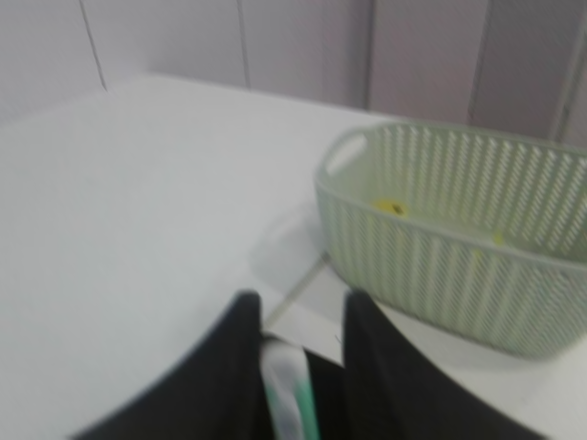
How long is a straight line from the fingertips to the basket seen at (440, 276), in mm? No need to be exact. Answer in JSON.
{"estimate_mm": 192}
